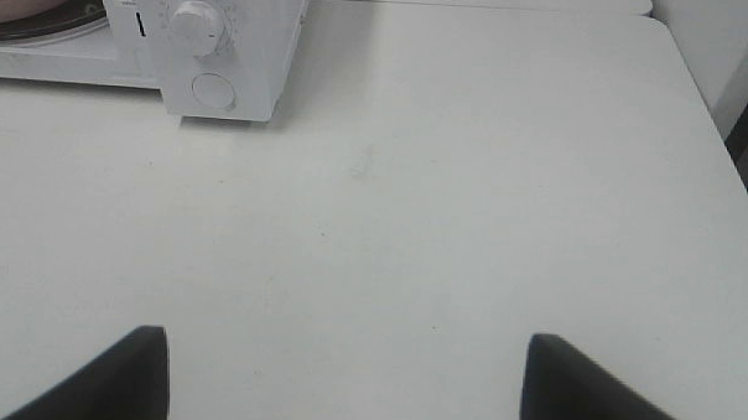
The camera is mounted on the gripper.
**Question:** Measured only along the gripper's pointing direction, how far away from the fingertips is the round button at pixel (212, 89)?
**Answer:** 16.3 in

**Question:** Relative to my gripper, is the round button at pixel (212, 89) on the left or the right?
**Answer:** Left

